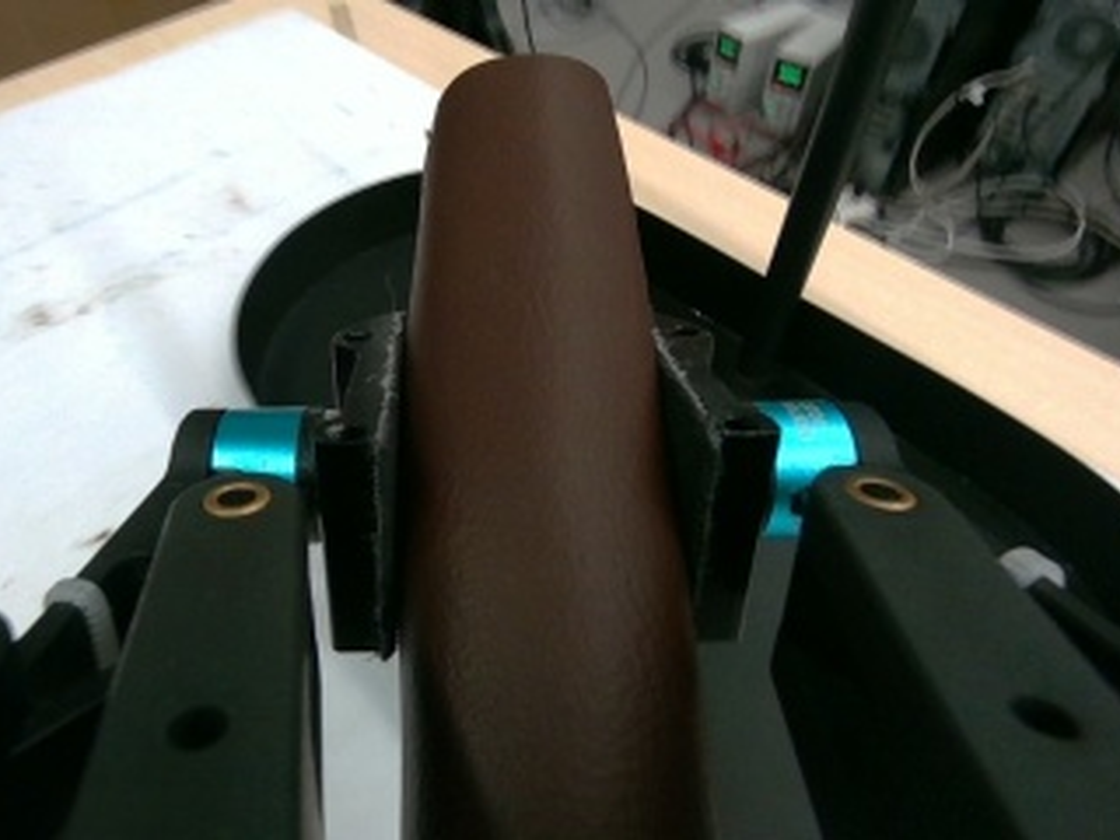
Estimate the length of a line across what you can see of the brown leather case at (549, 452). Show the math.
Actual size: about 3.2 cm
Edge pixels: (412, 466), (659, 442)
Apparent size = sqrt((659 - 412)^2 + (466 - 442)^2) = 248 px
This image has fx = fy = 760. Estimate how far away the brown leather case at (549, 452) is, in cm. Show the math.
Depth = focal length * actual size / apparent size = 760 * 3.2 / 248 = 9.8 cm
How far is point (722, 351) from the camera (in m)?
0.26
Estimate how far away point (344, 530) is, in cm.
8.4
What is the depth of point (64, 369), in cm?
29.0
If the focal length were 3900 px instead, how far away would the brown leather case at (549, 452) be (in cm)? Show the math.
Depth = focal length * actual size / apparent size = 3900 * 3.2 / 248 = 50.3 cm
